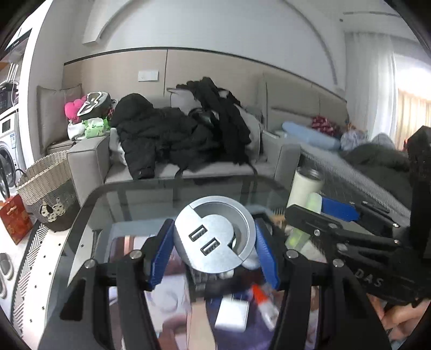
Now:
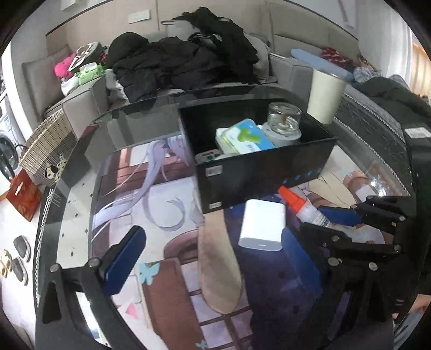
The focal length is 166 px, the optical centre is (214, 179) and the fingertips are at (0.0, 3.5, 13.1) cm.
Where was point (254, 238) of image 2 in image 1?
[225, 324]
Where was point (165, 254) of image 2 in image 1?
[163, 327]
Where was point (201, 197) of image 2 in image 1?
[189, 289]
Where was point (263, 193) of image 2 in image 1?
[235, 292]
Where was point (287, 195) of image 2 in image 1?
[256, 291]
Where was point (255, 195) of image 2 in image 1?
[230, 291]
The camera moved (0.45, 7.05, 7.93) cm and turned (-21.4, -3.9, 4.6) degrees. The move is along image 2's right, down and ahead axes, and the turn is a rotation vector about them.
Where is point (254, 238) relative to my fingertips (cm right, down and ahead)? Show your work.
Match in image 1: (225, 324)
Lens distortion: too large to triangulate
Depth ~ 13.4 cm
Right of the camera ~ 3.4 cm
Down from the camera ~ 5.1 cm
From the fingertips = (right, down, depth) - fingertips = (3.4, 5.1, 13.4) - (0.0, 3.5, 13.1) = (3.4, 1.6, 0.3) cm
Between the fingers? maybe
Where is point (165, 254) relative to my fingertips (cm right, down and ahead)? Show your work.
Match in image 1: (163, 327)
Lens distortion: too large to triangulate
Depth ~ 15.0 cm
Right of the camera ~ -4.9 cm
Down from the camera ~ 7.6 cm
From the fingertips = (right, down, depth) - fingertips = (-4.9, 7.6, 15.0) - (0.0, 3.5, 13.1) = (-4.9, 4.1, 1.9) cm
Between the fingers? no
